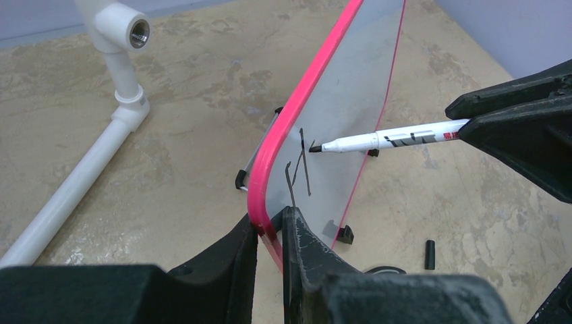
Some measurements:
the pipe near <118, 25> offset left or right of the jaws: left 14.6 centimeters
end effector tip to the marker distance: 9.2 centimeters
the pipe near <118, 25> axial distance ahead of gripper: 18.5 centimeters
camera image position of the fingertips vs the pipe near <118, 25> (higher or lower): lower
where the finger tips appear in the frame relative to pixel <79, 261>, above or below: above
